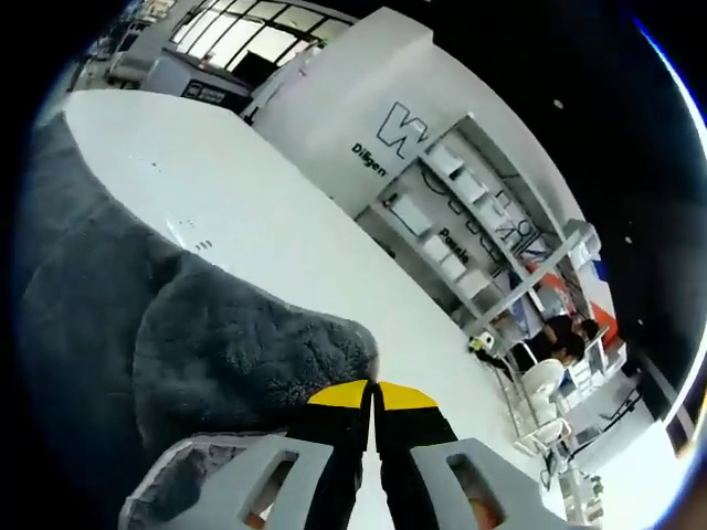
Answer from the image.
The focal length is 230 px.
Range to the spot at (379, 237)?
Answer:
roughly 97.3 in
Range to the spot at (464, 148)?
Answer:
roughly 79.7 in
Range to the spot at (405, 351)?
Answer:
roughly 17.1 in
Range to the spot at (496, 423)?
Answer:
roughly 19.7 in
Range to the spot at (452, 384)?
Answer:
roughly 18.9 in
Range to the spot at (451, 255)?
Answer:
roughly 83.2 in
